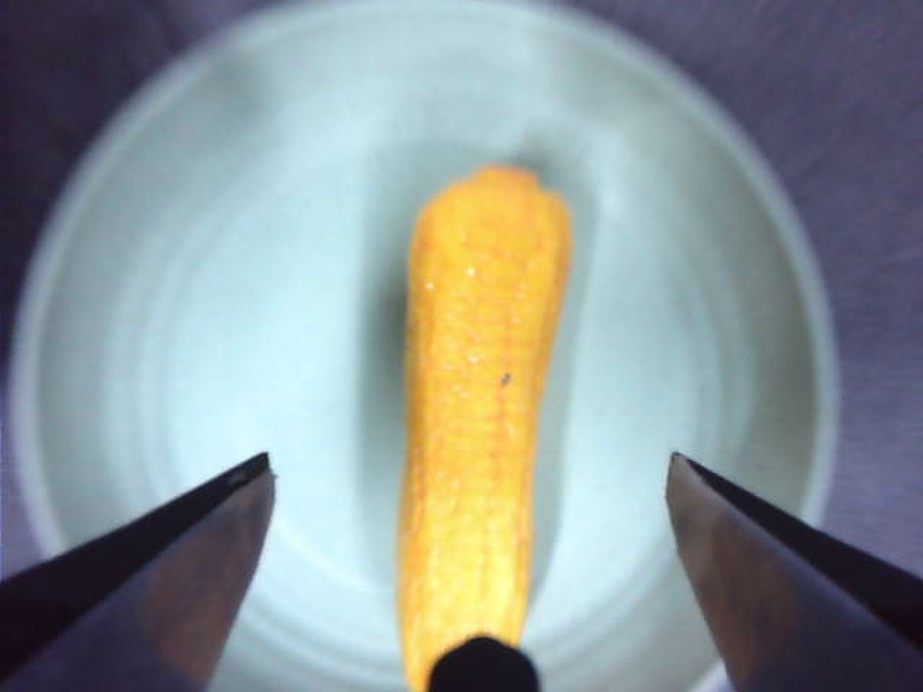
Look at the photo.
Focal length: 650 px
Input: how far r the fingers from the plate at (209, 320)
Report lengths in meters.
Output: It's 0.095 m.
